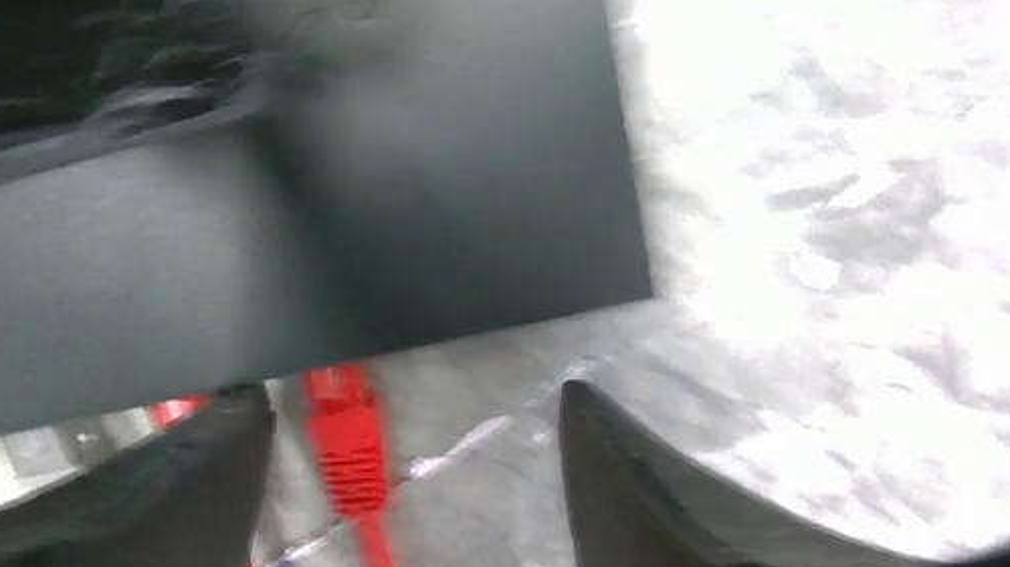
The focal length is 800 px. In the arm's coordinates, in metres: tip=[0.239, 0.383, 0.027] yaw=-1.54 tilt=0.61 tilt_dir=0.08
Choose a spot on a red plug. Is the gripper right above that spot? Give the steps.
Red plug: at (348, 426)
Where the gripper would land: (415, 379)
Gap right in the image ≈ -0.010 m
Gap up in the image ≈ -0.004 m
Image right, in the arm's axes = (cos(yaw), sin(yaw)) = (cos(-1.54), sin(-1.54)) = (0.031, -1.000)
Image up, in the arm's axes = (-sin(yaw), cos(yaw)) = (1.000, 0.031)
Move = gap right × image right + gap up × image up = -0.010 × (0.031, -1.000) + (-0.004) × (1.000, 0.031) = (-0.004, 0.010) m
New position = tip + move = (0.239, 0.383) + (-0.004, 0.010) = (0.235, 0.393) m
Length of the move = √((-0.004)² + 0.010²) = 0.011 m
Lined up (within 0.02 m)? 0.011 < 0.02, so yes
